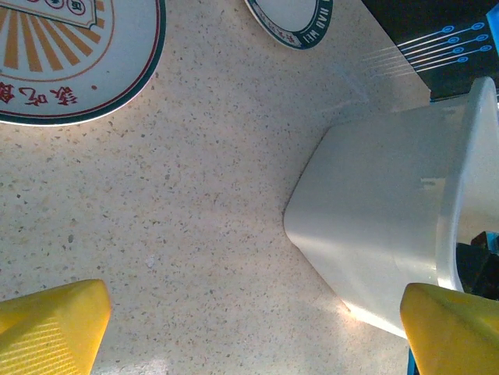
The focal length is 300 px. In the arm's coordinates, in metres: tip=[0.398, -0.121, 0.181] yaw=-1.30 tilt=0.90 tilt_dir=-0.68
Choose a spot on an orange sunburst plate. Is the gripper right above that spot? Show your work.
Orange sunburst plate: at (70, 55)
Where the gripper would land: (84, 237)
Error right in the picture ≈ -0.011 m
Error up in the picture ≈ 0.124 m
Picture right, in the arm's axes = (cos(yaw), sin(yaw)) = (cos(-1.30), sin(-1.30)) = (0.267, -0.964)
Picture up, in the arm's axes = (-sin(yaw), cos(yaw)) = (0.964, 0.267)
Move = error right × picture right + error up × picture up = -0.011 × (0.267, -0.964) + 0.124 × (0.964, 0.267) = (0.117, 0.044) m
Target = tip + move = (0.398, -0.121) + (0.117, 0.044) = (0.515, -0.077) m
Distance to move = √(0.117² + 0.044²) = 0.125 m
Lined up (within 0.02 m)? 0.125 ≥ 0.02, so no
